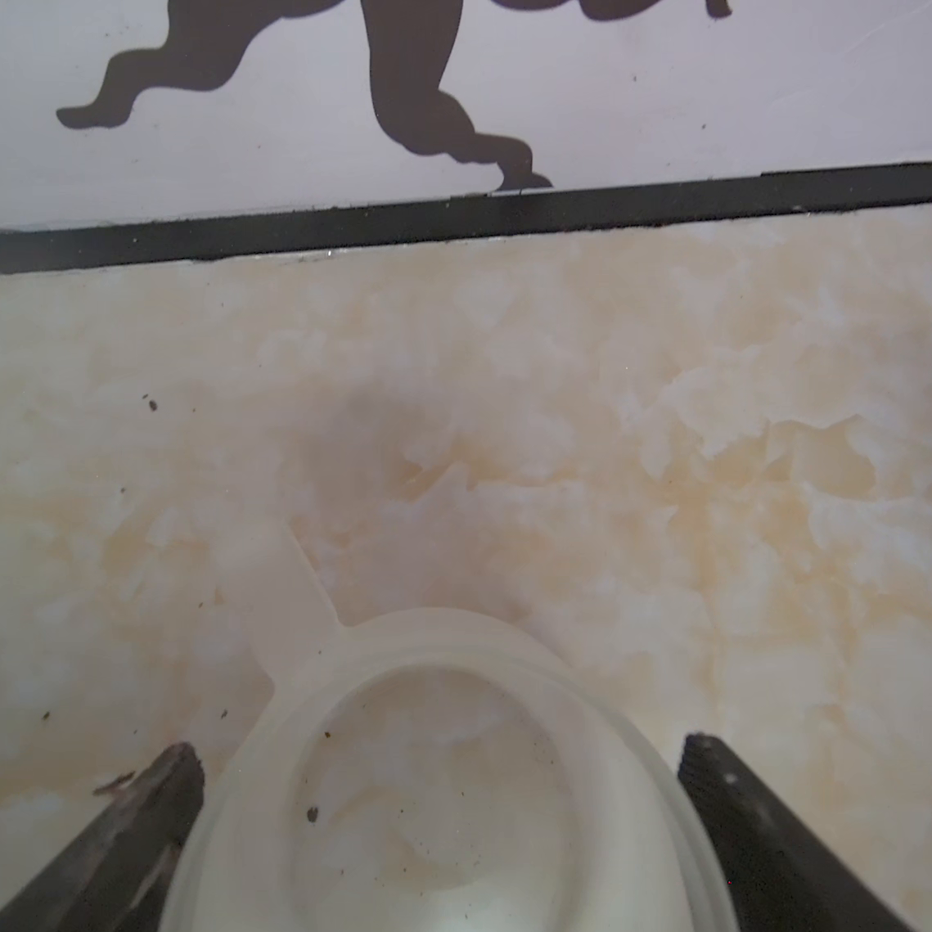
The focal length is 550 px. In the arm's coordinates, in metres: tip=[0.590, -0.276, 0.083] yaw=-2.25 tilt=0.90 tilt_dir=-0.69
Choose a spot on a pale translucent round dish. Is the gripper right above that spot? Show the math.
Pale translucent round dish: at (444, 823)
Spot straight below the gripper: (426, 768)
Error right in the image ≈ 0.005 m
Error up in the image ≈ -0.013 m
Image right, in the arm's axes = (cos(yaw), sin(yaw)) = (cos(-2.25), sin(-2.25)) = (-0.628, -0.778)
Image up, in the arm's axes = (-sin(yaw), cos(yaw)) = (0.778, -0.628)
Move = error right · image right + error up · image up = 0.005 · (-0.628, -0.778) + (-0.013) · (0.778, -0.628) = (-0.013, 0.004) m
New position = tip + move = (0.590, -0.276) + (-0.013, 0.004) = (0.577, -0.272) m
Distance to move = √((-0.013)² + 0.004²) = 0.014 m
Lined up (within 0.02 m)? 0.014 < 0.02, so yes
